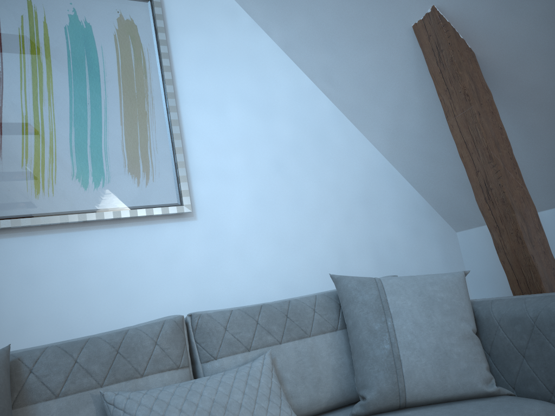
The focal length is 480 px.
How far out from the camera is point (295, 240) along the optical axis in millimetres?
2554

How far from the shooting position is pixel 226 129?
253 cm

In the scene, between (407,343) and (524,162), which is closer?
(407,343)

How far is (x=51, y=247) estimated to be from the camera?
203cm

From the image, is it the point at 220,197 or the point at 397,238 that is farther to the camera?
the point at 397,238

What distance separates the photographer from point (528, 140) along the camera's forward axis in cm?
230

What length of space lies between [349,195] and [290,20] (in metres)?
1.02

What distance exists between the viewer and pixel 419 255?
9.54 feet

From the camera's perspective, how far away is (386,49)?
239 cm

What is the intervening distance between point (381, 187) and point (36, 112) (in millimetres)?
1887

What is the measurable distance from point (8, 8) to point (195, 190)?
1.15 meters

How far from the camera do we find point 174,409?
1290 millimetres

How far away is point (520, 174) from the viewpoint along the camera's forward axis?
2082 millimetres

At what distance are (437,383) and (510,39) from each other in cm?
143

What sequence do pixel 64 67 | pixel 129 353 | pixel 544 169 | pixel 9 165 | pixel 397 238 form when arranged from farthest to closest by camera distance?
1. pixel 397 238
2. pixel 544 169
3. pixel 64 67
4. pixel 9 165
5. pixel 129 353

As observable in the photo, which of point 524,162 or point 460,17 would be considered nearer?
point 460,17

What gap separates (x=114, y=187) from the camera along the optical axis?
2.17 meters

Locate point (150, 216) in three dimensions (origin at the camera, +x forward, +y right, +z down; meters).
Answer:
(2.24, -0.59, 0.04)

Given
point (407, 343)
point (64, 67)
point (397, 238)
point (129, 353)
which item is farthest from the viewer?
point (397, 238)

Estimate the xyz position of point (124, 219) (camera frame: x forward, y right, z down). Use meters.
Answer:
(2.19, -0.70, 0.05)

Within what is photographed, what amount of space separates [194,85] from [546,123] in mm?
1708

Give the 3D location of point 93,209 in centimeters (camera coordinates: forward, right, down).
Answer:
(211, -81, 1)

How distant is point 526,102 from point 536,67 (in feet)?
0.61
